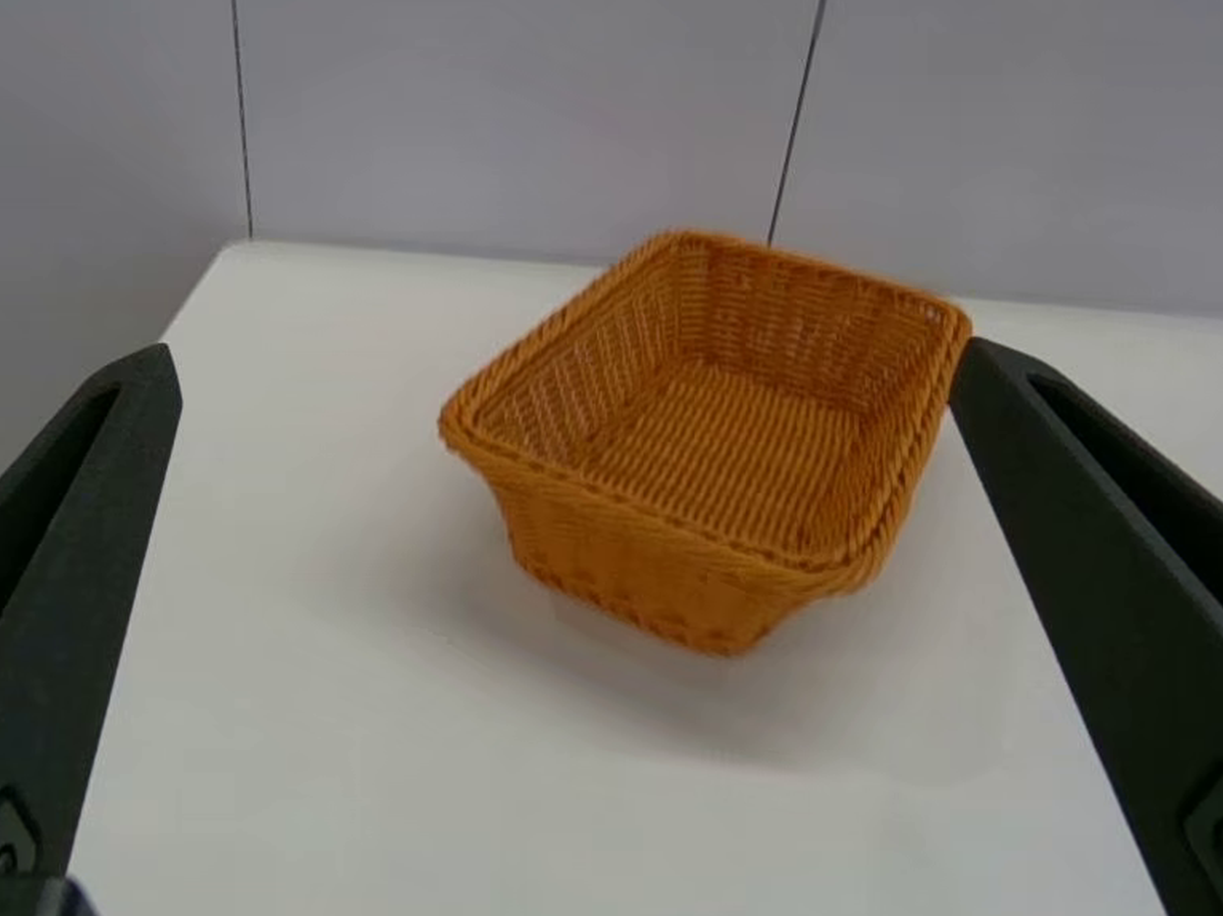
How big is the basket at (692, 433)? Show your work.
Physical size ≈ 19.4 cm
Opposite edges: (503, 354), (907, 508)
Size in pixels = √((907 - 503)² + (508 - 354)²) = 432 px
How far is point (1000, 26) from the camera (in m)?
0.666
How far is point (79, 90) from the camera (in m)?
0.695
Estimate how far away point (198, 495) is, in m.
0.520
